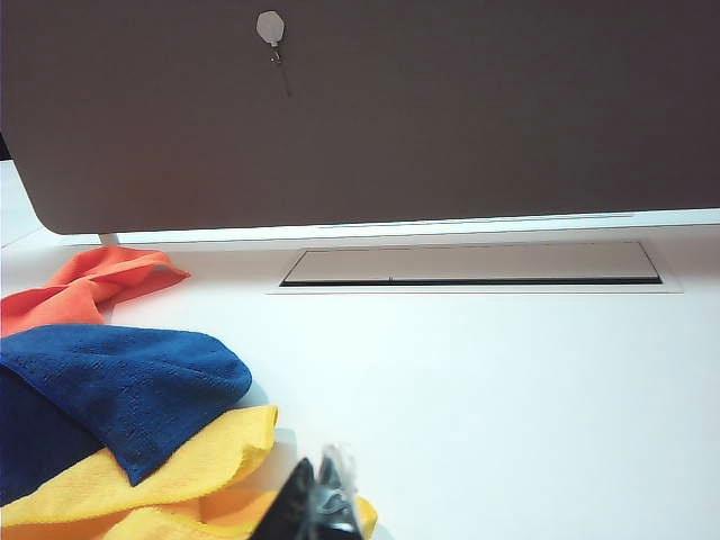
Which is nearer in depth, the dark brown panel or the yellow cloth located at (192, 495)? the yellow cloth
